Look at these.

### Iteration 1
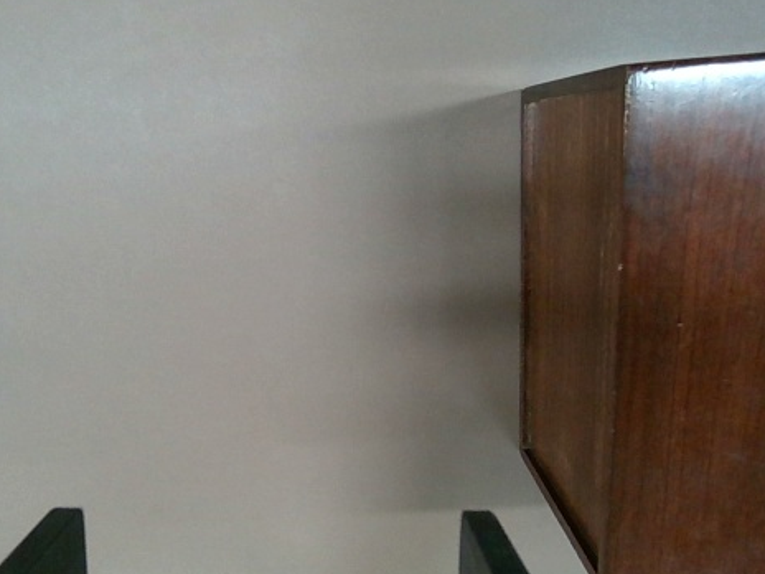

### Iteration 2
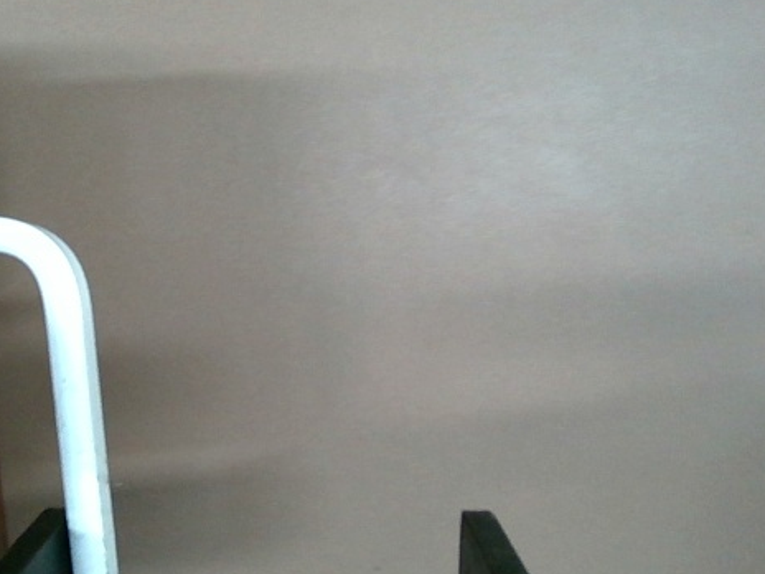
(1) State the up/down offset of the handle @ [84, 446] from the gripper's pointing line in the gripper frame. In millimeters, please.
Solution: up: 35 mm
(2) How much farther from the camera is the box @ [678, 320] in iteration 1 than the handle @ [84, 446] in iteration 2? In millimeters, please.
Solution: 249 mm
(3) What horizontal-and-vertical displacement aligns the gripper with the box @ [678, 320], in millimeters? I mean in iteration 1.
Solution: right: 230 mm and up: 32 mm
